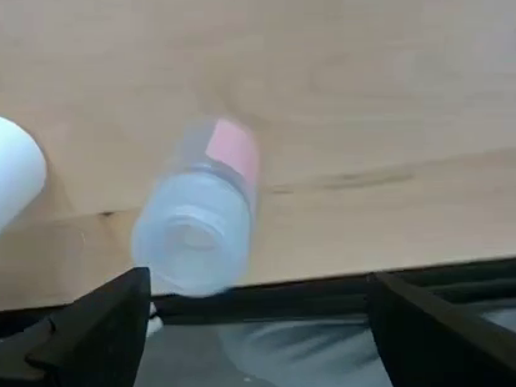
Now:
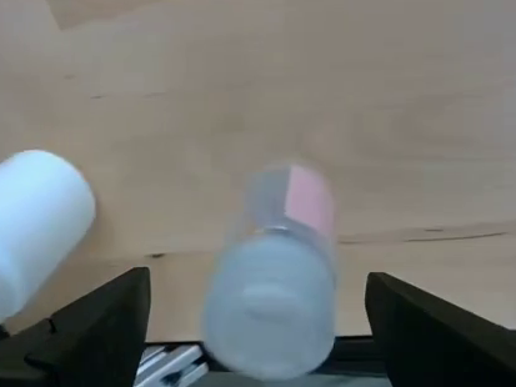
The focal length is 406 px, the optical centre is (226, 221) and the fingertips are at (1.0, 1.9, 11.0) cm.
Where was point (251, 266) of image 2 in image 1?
[175, 197]
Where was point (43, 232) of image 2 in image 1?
out of view
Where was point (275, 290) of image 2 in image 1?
[192, 214]
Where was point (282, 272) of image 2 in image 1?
[199, 199]
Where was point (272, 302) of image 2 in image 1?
[195, 229]
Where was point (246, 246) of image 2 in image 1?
[171, 181]
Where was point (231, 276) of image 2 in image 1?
[158, 206]
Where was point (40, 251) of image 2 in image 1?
out of view
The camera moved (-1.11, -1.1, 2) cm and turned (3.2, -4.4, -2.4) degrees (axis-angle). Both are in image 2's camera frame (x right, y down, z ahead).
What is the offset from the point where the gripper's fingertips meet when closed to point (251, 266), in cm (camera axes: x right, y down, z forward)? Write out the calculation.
In image 1: (175, 197)
Lens distortion: small
Corrected for the turn = (175, 197) rotated by (-3.2, 4.4, 2.4) degrees = (207, 218)
Shift in y = 218 - 266 = -48 px
Pixels from centre = 218 - 221 = -3 px
Depth = (focal length * move down - pixels from centre * move ahead) / shift = (406 * (-1.1) - (-3) * 2) / (-48) = (-446.6 - (-6)) / (-48) = -440.6 / (-48) = 9.2 cm
Right of the camera = (x - centre x) * depth / focal length = (251 - 226) * 9.2 / 406 = 0.6 cm
Down from the camera = (y - centre y) * depth / focal length = (266 - 221) * 9.2 / 406 = 1.0 cm
Offset = (right, down, depth) - fingertips = (0.6, 1.0, 9.2) - (1.0, 1.9, 11.0) = (-0.4, -0.9, -1.8) cm
Between the fingers? maybe
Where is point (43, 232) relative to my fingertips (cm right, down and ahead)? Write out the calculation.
In image 1: out of view, so can't triangulate
Estimated depth ≈ 13.2 cm
Right of the camera = (x - centre x) * depth / focal length = (43 - 226) * 13.2 / 406 = -5.9 cm
Down from the camera = (y - centre y) * depth / focal length = (232 - 221) * 13.2 / 406 = 0.4 cm
Offset = (right, down, depth) - fingertips = (-5.9, 0.4, 13.2) - (1.0, 1.9, 11.0) = (-6.9, -1.5, 2.2) cm
Between the fingers? no
